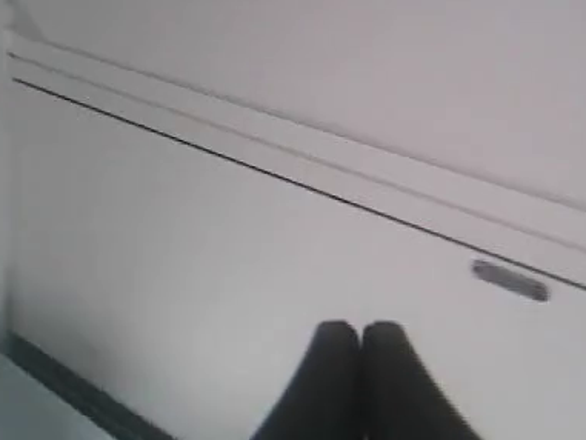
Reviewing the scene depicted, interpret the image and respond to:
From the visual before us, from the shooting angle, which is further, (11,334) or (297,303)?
(11,334)

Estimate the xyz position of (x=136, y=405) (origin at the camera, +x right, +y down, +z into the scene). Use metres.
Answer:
(-0.417, 0.494, 2.115)

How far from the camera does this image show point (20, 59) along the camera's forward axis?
214.0 cm

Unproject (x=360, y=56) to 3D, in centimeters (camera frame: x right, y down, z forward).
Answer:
(12.7, -30.8, 140.2)

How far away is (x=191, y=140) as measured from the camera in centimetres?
175.3

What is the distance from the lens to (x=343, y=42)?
1422mm

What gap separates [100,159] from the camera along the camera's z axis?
199.8 centimetres

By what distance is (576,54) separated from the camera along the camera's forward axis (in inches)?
44.96

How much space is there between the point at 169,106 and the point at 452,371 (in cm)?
87.6

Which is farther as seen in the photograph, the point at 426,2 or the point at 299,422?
the point at 426,2

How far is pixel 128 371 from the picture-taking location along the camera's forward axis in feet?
6.94

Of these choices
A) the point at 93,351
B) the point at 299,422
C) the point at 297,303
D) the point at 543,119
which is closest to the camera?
the point at 299,422

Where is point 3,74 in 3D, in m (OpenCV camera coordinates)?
(-0.816, -0.415, 2.204)

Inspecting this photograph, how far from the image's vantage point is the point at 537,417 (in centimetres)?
132.0

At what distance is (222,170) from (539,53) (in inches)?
30.69

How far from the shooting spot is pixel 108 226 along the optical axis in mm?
2037

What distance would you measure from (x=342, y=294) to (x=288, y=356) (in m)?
0.23

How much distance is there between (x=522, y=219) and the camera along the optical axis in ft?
4.12

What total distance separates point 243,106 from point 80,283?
2.804ft

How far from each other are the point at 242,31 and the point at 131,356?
3.163ft

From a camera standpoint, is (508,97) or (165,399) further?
(165,399)

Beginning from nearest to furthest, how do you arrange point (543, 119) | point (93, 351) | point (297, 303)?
point (543, 119)
point (297, 303)
point (93, 351)
